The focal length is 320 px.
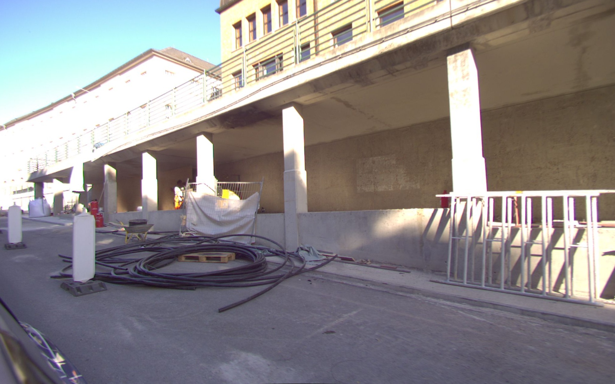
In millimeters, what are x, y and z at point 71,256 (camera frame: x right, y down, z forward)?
(-5742, 1583, 7947)

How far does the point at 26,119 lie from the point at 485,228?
6710 centimetres

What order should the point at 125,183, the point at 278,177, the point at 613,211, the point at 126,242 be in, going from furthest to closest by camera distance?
the point at 125,183 → the point at 278,177 → the point at 126,242 → the point at 613,211

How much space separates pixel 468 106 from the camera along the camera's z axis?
5.49 m

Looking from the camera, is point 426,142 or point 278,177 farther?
point 278,177

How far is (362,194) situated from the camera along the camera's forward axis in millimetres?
12223

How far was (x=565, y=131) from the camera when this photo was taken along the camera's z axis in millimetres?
8335

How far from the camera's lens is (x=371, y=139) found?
1199 cm

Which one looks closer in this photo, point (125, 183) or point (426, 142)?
point (426, 142)

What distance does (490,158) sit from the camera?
943cm

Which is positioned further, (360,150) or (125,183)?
(125,183)

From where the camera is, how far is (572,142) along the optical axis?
8233 millimetres

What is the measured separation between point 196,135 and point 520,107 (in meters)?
10.1

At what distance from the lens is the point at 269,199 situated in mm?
15465

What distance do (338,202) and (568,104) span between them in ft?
25.0

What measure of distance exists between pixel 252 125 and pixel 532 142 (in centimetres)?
825

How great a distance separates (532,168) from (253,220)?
7.82 m

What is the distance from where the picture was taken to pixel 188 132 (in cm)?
1109

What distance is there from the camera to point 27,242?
34.5 feet

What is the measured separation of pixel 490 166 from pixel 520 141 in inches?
38.7

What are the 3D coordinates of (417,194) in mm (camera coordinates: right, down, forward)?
(3902, 124, 10835)

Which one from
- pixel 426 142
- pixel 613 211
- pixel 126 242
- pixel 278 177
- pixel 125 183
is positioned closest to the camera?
pixel 613 211

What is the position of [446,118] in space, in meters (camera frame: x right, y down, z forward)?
(4.64, -2.26, 10.33)
